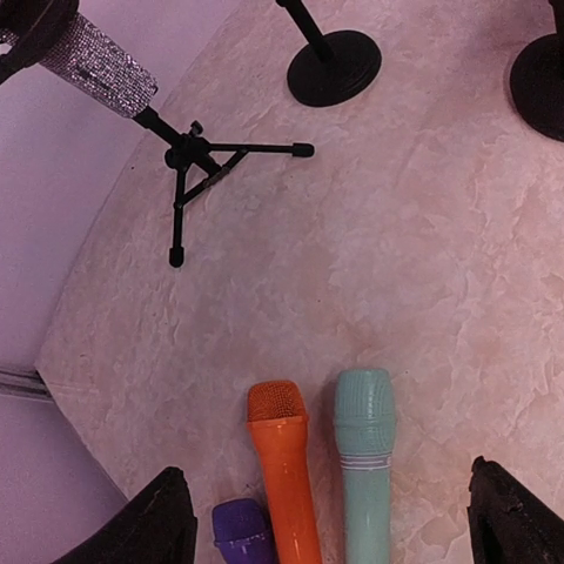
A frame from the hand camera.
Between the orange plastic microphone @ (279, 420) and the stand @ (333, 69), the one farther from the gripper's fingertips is the stand.
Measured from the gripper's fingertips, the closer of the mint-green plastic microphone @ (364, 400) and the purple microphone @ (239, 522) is the mint-green plastic microphone.
